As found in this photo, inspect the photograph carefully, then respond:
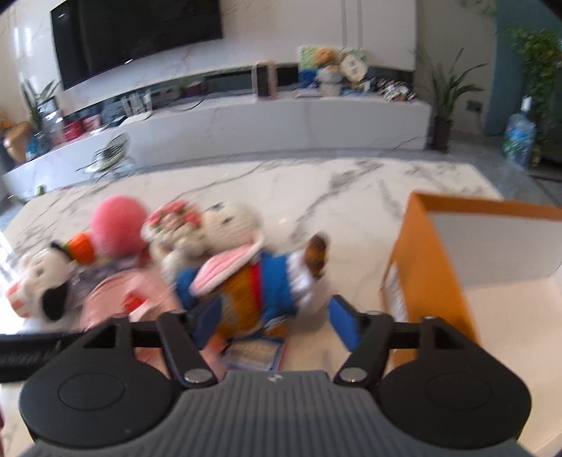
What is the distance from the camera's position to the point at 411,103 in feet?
4.098

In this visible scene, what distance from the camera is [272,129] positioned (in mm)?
1361

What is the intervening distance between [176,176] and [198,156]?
1.097 m

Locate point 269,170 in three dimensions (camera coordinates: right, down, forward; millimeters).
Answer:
(-12, -112, 434)

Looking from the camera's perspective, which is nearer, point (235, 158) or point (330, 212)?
point (330, 212)

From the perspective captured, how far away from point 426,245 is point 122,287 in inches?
8.55

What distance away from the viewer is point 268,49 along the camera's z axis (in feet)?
4.145

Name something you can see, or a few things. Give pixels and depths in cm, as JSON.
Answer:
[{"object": "blue jacket", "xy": [260, 281], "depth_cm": 18.6}, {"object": "orange box", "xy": [425, 260], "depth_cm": 14.7}]

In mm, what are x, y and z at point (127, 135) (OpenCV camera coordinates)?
(-901, -613, 1311)

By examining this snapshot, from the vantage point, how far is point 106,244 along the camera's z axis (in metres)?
0.253

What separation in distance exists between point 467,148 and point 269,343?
2.074 m

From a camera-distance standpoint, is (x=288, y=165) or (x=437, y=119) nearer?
(x=288, y=165)

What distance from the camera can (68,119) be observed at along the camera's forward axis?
139.4 centimetres

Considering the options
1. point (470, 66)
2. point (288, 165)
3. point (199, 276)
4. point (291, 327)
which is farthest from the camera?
point (470, 66)

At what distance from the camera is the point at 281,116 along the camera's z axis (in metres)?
1.314

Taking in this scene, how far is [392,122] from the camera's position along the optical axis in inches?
52.33

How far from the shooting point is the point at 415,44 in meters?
1.179

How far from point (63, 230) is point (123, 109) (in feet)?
4.901
